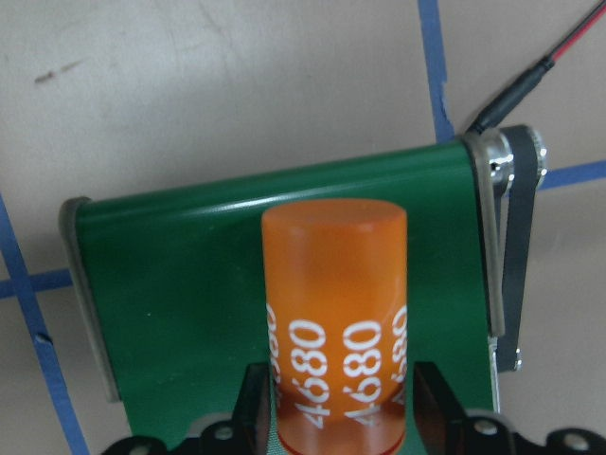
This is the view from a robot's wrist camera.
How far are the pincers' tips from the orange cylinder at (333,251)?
2.7 inches
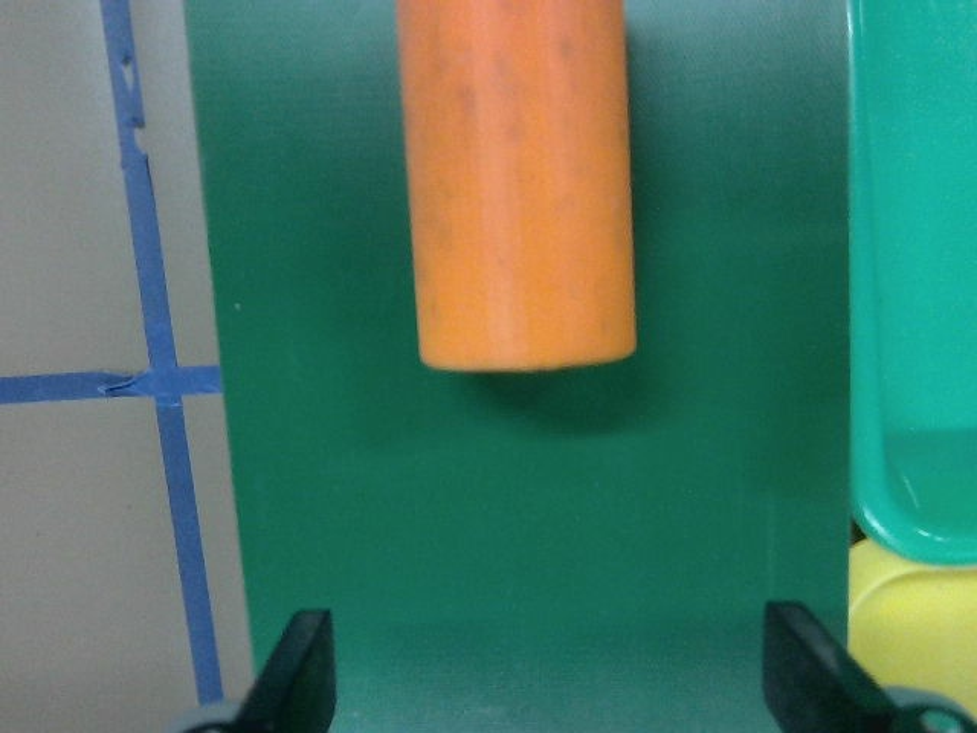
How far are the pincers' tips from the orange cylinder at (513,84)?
4.4 inches
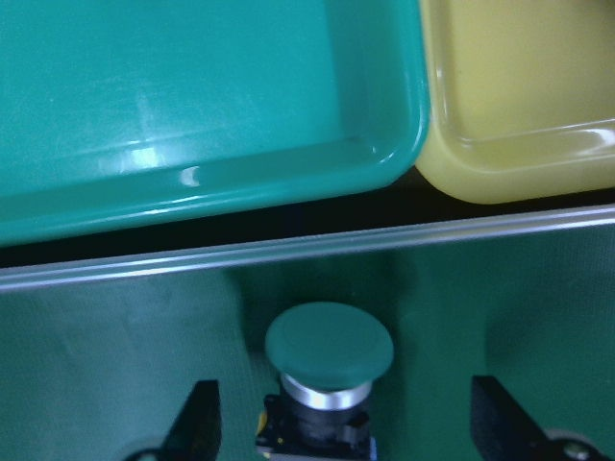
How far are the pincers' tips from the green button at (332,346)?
0.9 inches
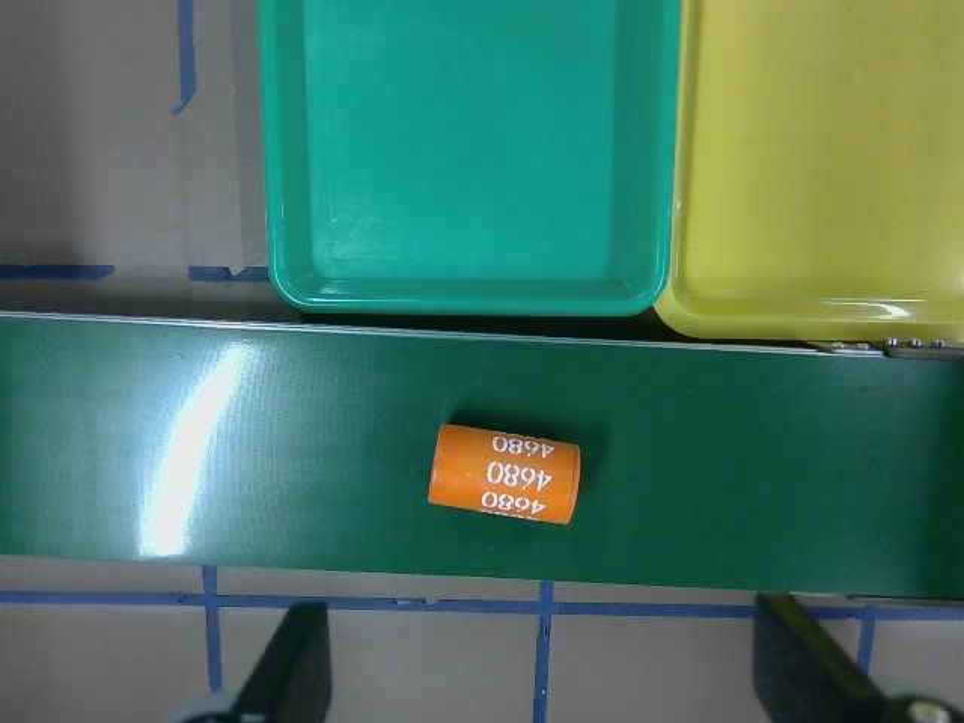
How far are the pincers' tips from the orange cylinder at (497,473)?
9.0 inches
